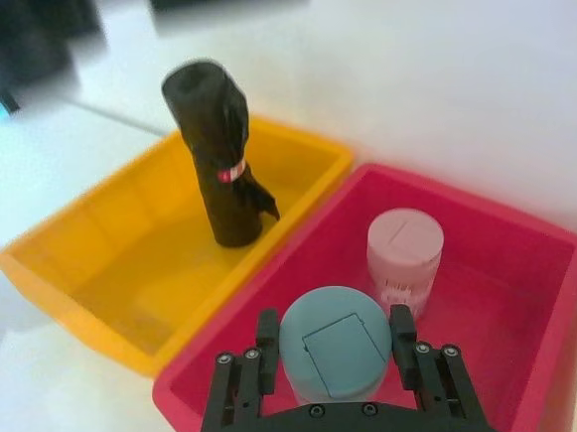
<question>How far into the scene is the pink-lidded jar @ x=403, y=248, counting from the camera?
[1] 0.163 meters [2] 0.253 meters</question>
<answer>2</answer>
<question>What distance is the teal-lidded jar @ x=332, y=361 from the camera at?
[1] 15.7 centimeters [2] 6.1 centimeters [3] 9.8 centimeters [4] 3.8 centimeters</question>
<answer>1</answer>
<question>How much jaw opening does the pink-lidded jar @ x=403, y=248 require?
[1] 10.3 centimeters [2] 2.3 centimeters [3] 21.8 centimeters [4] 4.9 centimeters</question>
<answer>4</answer>
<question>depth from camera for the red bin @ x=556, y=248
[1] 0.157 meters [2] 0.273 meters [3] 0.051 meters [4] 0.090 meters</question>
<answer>2</answer>
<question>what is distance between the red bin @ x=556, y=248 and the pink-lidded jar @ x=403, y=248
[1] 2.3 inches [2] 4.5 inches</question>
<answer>2</answer>
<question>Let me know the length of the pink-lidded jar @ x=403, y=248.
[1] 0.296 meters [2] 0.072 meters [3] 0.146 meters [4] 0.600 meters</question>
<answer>2</answer>
